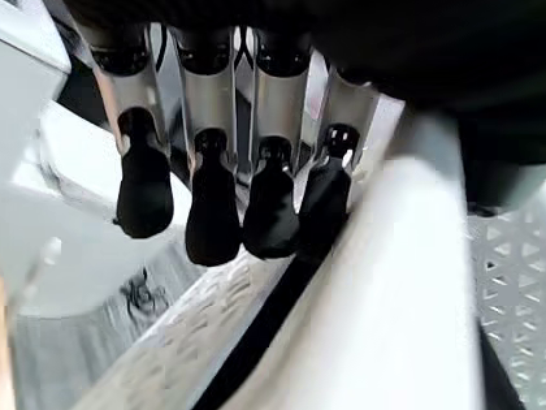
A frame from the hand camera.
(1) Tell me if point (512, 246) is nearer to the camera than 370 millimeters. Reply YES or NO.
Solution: YES
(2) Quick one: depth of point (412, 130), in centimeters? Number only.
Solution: 8.0
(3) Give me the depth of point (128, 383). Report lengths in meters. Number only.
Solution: 0.095
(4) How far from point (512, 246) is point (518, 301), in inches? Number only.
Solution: 1.1
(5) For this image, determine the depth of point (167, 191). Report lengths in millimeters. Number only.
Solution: 111
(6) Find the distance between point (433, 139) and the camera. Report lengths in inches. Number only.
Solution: 3.0
